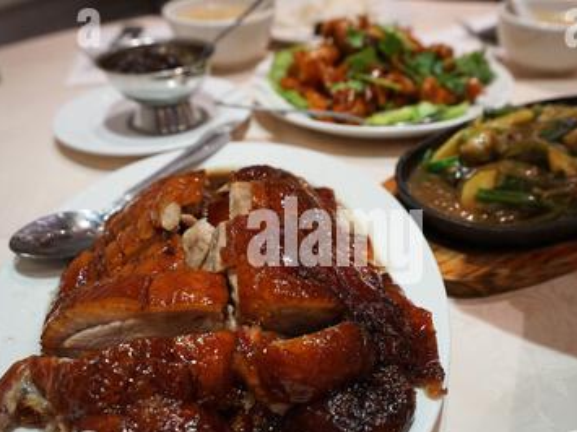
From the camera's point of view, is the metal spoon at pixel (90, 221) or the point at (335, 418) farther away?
It's the metal spoon at pixel (90, 221).
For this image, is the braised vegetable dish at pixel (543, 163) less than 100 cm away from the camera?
Yep
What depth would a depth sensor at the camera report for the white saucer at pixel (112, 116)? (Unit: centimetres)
Its depth is about 66.9 cm.
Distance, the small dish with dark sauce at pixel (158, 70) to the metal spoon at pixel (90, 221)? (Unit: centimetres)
~18.6 cm
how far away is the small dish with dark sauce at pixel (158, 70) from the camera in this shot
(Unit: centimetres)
About 63.5 cm from the camera.
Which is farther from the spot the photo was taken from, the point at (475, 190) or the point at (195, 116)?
I'd go with the point at (195, 116).
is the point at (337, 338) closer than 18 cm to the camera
Nope
